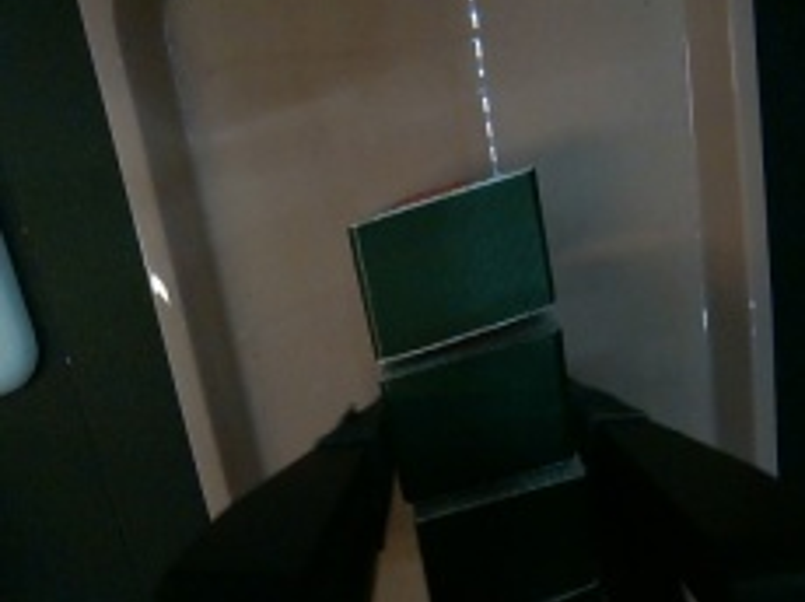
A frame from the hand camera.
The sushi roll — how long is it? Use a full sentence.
The longest side of the sushi roll is approximately 4 centimetres.

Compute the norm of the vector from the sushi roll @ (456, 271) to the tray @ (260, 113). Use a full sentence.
Taking depth into account, the sushi roll and the tray are 7 centimetres apart.

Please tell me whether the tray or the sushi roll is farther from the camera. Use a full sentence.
Comparing how far the tray and the sushi roll are from the camera, the farther is the tray.

